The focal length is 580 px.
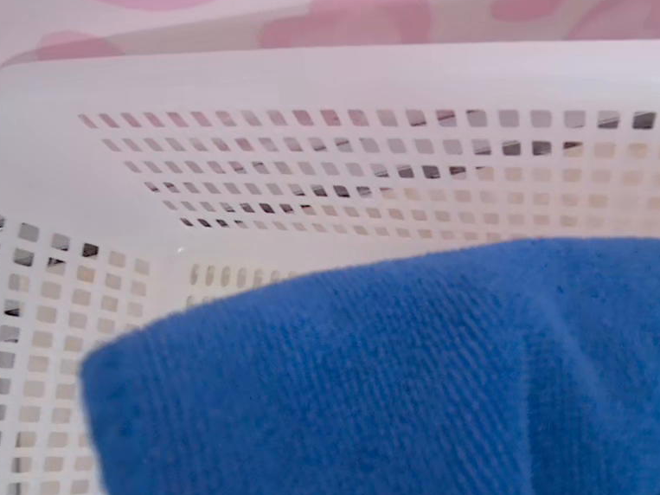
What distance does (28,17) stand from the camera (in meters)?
0.25

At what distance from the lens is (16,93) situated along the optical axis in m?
0.24

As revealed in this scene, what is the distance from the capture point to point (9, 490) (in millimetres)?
263

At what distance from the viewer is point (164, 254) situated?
32.3 cm

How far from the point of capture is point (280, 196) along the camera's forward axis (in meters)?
0.28

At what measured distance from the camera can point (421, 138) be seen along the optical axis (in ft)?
0.71

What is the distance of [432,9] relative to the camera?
9.80 inches
